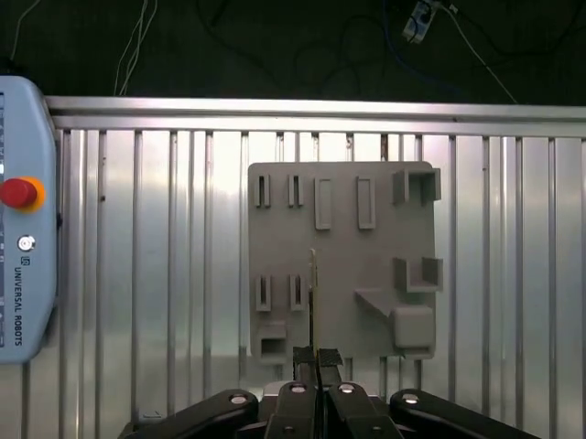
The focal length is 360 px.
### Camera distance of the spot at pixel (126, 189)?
~40.3 cm.

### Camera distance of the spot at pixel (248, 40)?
~123.3 cm.

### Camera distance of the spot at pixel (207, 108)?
~40.7 cm.

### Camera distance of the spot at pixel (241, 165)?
~41.0 cm.

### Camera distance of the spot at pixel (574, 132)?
~42.3 cm.

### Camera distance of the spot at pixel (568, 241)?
~41.9 cm.

